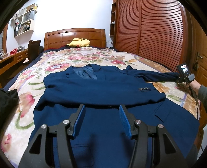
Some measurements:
Q1. the depth at the louvered wardrobe at 155,32? A rough figure will do.
A1. about 25 inches

Q2. which is deeper the navy suit jacket at 98,90 or the spot at pixel 149,31
A2. the spot at pixel 149,31

Q3. How far away from the viewer does the spot at pixel 50,29 sit? A rough figure will do.
A3. about 46 inches

Q4. Is the spot at pixel 143,34 further back in the scene than the spot at pixel 110,23? (Y/N)
A4. N

Q5. Guess how far the spot at pixel 49,31 is from the lens. A rough figure will do.
A5. about 46 inches

